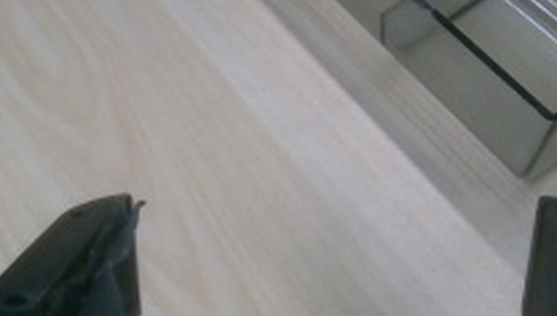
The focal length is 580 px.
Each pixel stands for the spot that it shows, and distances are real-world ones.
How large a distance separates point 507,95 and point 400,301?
2.46 inches

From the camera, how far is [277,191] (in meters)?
0.18

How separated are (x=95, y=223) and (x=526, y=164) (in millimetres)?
115

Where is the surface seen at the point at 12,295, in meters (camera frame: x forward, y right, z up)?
(0.067, -0.031, -0.016)

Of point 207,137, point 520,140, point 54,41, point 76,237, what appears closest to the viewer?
point 76,237

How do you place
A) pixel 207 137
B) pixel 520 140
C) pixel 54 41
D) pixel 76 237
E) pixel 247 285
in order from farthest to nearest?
pixel 54 41 → pixel 207 137 → pixel 247 285 → pixel 520 140 → pixel 76 237

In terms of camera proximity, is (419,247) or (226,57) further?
(226,57)

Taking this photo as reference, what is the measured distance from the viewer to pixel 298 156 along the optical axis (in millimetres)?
186

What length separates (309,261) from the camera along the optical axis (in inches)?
6.68

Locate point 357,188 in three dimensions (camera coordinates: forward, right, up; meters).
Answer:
(0.178, 0.024, -0.010)

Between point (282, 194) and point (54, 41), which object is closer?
point (282, 194)

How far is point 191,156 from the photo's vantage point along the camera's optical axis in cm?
19.2

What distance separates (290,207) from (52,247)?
0.10 m

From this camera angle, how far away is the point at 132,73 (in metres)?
0.21

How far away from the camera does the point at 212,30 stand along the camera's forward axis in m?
0.21

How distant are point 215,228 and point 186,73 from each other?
0.198 ft

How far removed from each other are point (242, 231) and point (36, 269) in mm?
106

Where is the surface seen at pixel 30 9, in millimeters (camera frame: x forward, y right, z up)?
(234, -98, 59)

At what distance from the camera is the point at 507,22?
0.644ft

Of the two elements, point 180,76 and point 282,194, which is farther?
point 180,76

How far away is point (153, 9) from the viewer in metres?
0.22

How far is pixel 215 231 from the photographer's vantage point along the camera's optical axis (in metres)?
0.18

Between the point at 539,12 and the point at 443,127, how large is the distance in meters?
0.05
